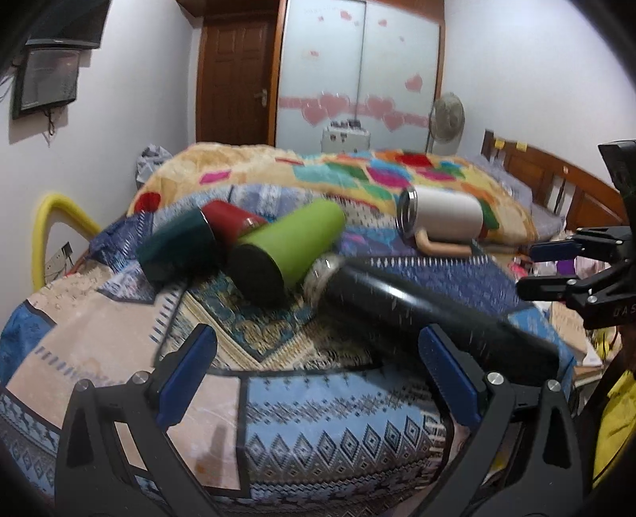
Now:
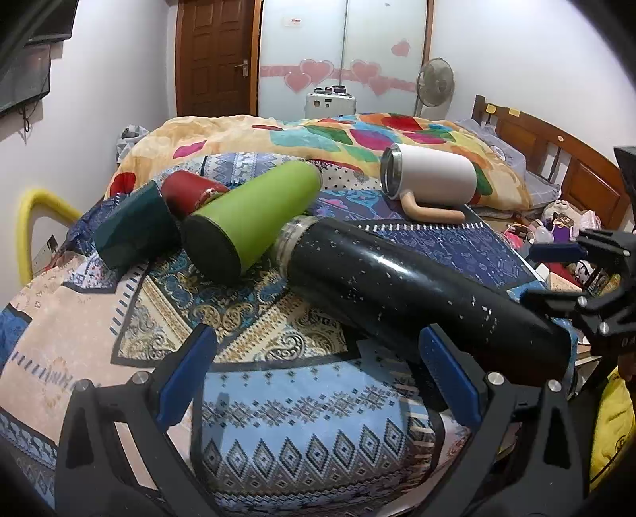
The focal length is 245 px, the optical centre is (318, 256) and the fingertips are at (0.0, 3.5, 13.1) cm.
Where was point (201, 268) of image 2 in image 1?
[243, 290]
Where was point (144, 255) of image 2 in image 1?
[181, 273]
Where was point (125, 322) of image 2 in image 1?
[166, 331]
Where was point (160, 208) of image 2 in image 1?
[205, 233]
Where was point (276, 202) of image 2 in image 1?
[310, 236]
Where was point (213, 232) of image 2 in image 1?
[263, 260]
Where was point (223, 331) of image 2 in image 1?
[265, 344]
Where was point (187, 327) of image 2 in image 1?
[230, 339]
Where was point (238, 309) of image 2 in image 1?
[277, 326]
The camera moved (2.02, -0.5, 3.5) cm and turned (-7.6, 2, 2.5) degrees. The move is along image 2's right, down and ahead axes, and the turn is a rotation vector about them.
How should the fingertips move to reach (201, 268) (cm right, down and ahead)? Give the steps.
Same point in image 1: (243, 290)
Lens distortion: too large to triangulate
Depth ≈ 19.2 cm
Right of the camera ≈ -10.0 cm
Down from the camera ≈ 1.1 cm
From the fingertips = (right, down, depth) - fingertips = (-10.0, 1.1, 19.2) - (0.0, 3.5, 13.1) = (-10.0, -2.4, 6.1) cm
Would closing now pinch that exact spot? no
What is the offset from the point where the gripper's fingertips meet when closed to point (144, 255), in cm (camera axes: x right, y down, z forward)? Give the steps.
Same point in image 1: (181, 273)
Lens distortion: too large to triangulate
Depth ≈ 20.3 cm
Right of the camera ≈ -17.8 cm
Down from the camera ≈ 0.0 cm
From the fingertips = (right, down, depth) - fingertips = (-17.8, 0.0, 20.3) - (0.0, 3.5, 13.1) = (-17.8, -3.5, 7.2) cm
Would closing now pinch that exact spot? no
